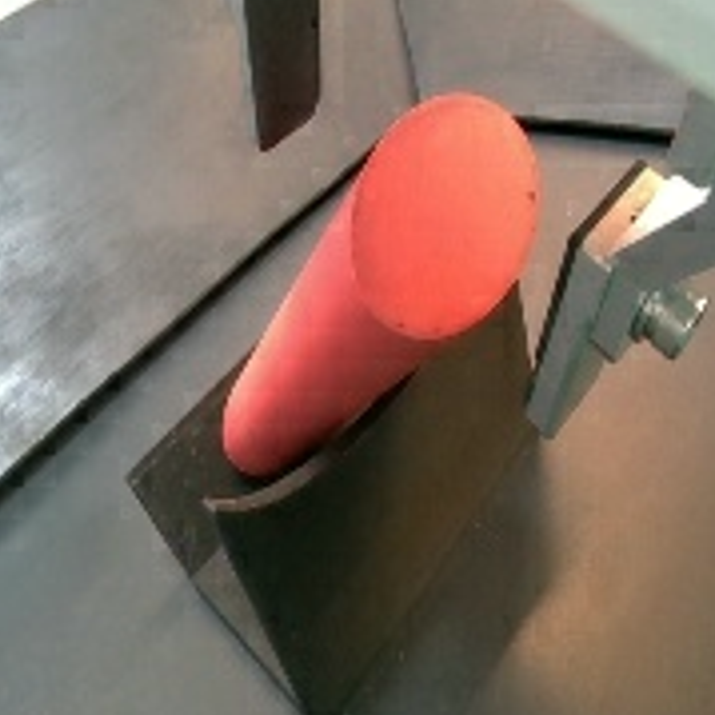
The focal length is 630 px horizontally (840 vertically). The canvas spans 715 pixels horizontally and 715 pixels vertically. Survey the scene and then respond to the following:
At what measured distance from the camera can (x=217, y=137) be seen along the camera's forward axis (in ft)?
1.389

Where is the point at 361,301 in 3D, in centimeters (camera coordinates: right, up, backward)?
(0.1, 0.8, -12.2)

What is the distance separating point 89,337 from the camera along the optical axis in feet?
1.188

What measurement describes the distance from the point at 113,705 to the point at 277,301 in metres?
0.193

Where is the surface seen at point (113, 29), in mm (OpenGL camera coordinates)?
(-166, 168, -426)

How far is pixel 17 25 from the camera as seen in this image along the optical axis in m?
0.410

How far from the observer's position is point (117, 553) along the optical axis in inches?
10.84

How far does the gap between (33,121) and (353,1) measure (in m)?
0.246

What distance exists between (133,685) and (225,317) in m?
0.188

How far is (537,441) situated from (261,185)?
10.01 inches

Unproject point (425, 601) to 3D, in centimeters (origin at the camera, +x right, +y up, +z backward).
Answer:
(2.3, -6.1, -20.8)

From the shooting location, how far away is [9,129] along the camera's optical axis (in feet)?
1.268

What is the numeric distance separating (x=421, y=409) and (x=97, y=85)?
12.76 inches

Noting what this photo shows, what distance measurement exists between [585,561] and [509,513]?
30 mm

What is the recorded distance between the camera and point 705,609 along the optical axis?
175 millimetres

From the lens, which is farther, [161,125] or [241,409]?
[161,125]

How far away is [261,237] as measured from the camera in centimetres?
41.3

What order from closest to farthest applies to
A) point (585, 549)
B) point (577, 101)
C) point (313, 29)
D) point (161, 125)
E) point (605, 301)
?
point (605, 301) → point (313, 29) → point (585, 549) → point (577, 101) → point (161, 125)

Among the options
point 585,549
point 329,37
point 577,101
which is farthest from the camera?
point 329,37

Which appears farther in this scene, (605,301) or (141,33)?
(141,33)

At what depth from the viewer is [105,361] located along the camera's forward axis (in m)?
0.361

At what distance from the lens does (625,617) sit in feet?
0.595

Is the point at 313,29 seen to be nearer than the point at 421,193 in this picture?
No
